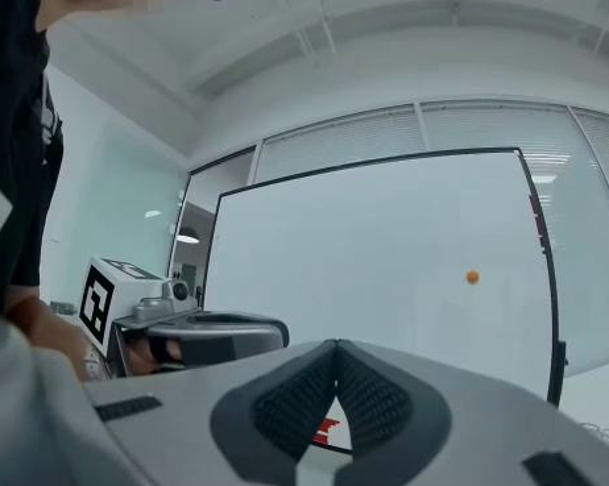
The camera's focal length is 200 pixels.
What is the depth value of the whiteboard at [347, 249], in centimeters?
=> About 56.7 centimeters
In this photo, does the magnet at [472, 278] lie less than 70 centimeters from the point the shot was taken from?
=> Yes
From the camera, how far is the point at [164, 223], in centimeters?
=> About 163.8 centimeters
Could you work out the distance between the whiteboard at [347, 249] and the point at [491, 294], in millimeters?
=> About 406 millimeters
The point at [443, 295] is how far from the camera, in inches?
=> About 16.2 inches
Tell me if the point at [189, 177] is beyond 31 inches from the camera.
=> Yes
